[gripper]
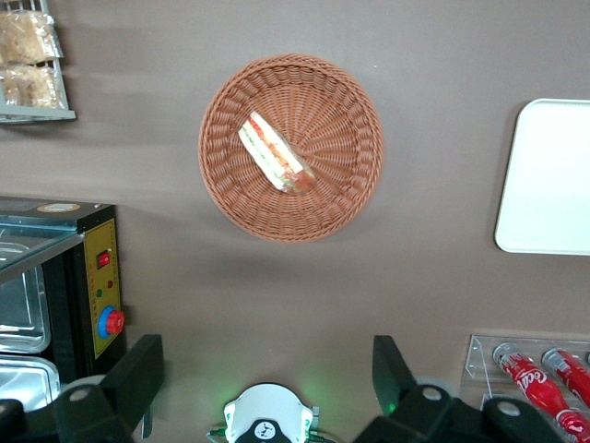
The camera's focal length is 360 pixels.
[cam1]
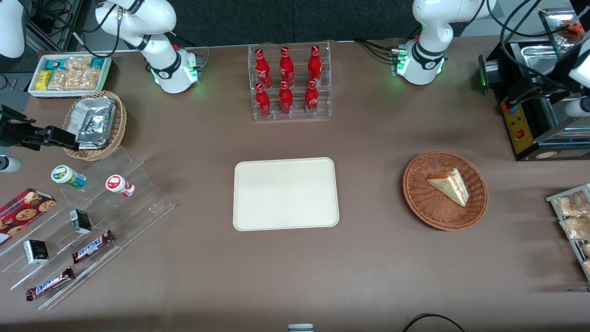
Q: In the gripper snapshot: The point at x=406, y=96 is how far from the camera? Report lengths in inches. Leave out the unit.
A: 23.2
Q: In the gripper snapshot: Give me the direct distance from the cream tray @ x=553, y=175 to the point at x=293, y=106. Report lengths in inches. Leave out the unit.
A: 18.4
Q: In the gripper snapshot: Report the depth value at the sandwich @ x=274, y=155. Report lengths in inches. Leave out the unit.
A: 20.4
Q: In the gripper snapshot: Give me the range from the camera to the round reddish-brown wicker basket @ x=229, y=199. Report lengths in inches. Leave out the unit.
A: 23.9
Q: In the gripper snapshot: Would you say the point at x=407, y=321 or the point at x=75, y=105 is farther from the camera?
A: point at x=407, y=321
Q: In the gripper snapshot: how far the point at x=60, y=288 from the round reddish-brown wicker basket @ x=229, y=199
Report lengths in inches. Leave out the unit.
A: 11.7
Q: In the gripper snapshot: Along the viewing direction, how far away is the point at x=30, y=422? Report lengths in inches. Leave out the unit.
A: 3.9
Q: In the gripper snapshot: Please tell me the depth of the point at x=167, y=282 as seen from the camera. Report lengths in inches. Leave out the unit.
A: 27.3
